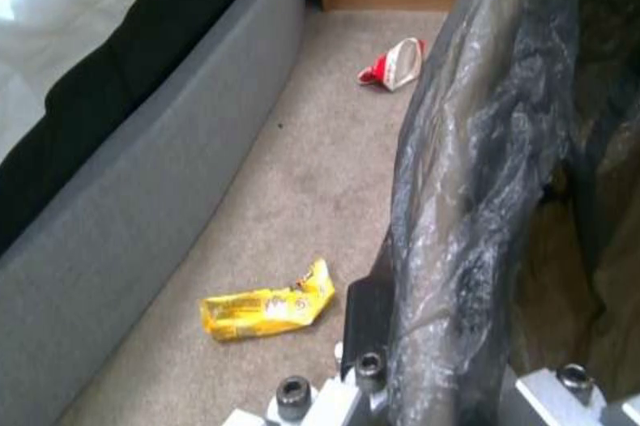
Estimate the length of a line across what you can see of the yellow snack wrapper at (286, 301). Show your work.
Real size ≈ 18.5 cm
Edge pixels: (205, 329), (333, 285)
Apparent size = √((333 − 205)² + (329 − 285)²) = 135 px
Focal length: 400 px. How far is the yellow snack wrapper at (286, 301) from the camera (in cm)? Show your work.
Depth = focal length × real size ÷ apparent size = 400 × 18.5 ÷ 135 = 54.8 cm
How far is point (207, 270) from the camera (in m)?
0.656
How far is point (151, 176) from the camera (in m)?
0.574
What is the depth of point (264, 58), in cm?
82.3
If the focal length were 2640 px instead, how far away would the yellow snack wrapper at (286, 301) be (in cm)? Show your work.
Depth = focal length × real size ÷ apparent size = 2640 × 18.5 ÷ 135 = 361.8 cm
